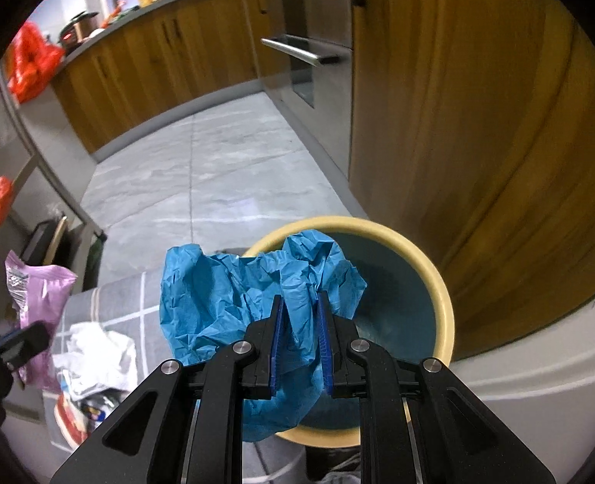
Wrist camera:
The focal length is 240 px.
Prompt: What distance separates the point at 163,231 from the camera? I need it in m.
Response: 0.68 m

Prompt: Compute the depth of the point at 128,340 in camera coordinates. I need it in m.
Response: 0.26 m

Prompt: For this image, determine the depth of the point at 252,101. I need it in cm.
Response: 117 cm

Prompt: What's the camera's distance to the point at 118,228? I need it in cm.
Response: 73 cm

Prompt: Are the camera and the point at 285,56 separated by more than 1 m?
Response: no

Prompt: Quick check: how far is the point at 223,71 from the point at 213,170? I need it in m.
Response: 0.74 m

